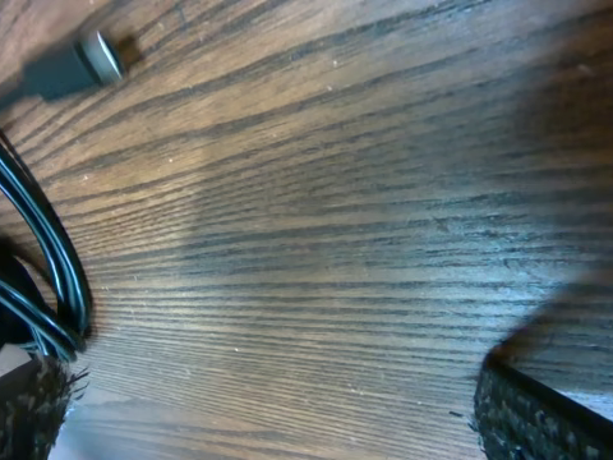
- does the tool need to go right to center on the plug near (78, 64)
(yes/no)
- No
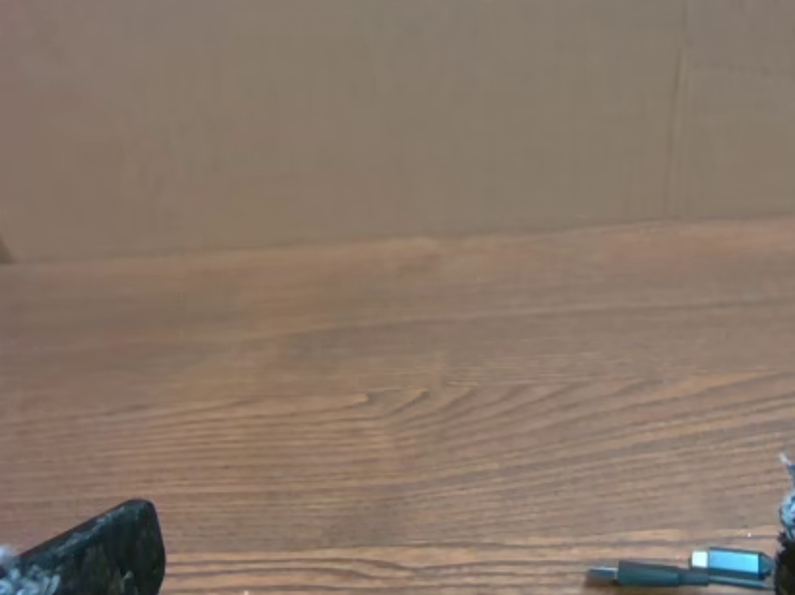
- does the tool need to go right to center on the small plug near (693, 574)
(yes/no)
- Yes
